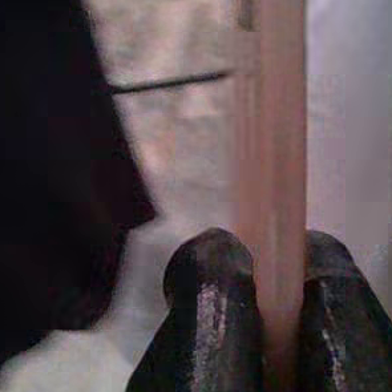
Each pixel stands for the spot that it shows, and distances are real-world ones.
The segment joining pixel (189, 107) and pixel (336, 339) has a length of 40 in.
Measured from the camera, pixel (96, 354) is 32 in away.
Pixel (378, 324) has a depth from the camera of 3 in.
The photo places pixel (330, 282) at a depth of 3 in.
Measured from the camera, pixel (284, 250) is 3 in away.
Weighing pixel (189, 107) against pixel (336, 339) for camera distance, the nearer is pixel (336, 339).
